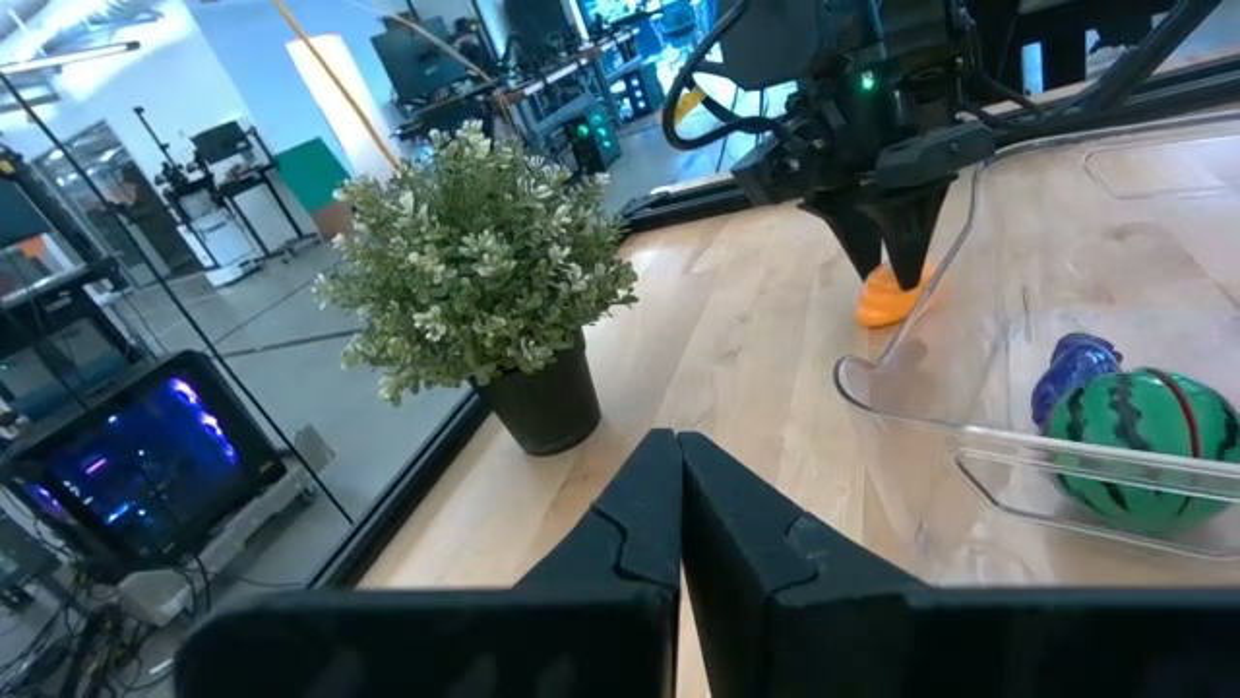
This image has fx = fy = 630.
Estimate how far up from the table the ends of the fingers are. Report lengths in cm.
17.9 cm
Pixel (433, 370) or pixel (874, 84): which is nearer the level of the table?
pixel (433, 370)
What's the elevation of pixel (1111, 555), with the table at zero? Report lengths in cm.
0.0 cm
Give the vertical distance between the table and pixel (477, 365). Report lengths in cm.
10.9 cm
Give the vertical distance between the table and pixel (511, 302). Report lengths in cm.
13.3 cm
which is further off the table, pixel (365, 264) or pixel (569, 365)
pixel (365, 264)
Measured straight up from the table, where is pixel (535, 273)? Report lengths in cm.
14.2 cm
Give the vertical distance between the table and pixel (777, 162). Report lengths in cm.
13.7 cm
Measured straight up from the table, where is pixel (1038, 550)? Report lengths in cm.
0.0 cm
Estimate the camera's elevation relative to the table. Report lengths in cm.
24.8 cm
